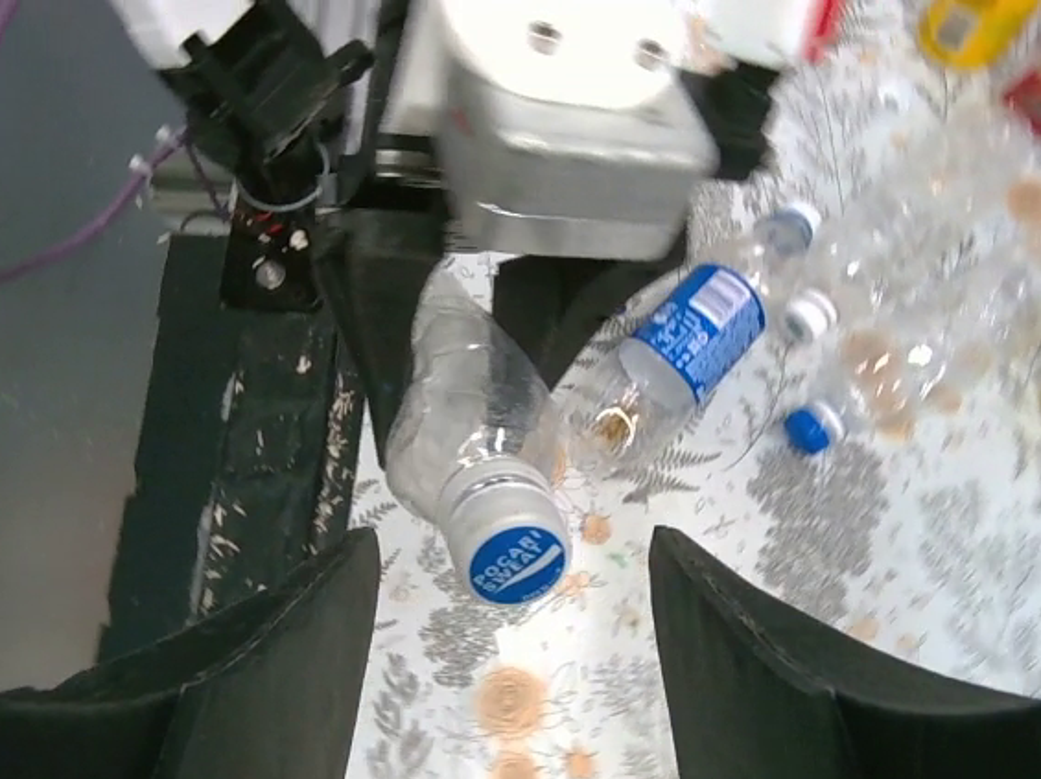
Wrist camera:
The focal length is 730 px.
To pick up the white cap at (503, 525), how wide is it across? 2.9 cm
The blue cap at (809, 437) vs the yellow juice bottle at (966, 35), which is nearer the lens? the blue cap
Camera-to-white cap at (503, 525) range? 17.3 cm
